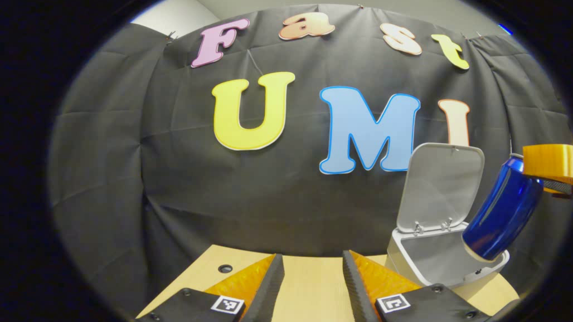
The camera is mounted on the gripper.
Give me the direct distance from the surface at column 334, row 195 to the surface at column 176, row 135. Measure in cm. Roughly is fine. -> 73
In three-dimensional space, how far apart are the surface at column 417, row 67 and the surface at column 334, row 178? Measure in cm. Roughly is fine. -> 55
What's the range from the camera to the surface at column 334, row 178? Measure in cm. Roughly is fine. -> 57
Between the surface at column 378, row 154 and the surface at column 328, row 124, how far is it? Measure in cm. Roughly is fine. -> 19
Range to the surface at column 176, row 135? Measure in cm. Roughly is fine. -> 70
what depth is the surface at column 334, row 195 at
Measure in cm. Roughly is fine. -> 58
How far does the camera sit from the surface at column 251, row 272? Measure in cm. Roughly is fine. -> 10
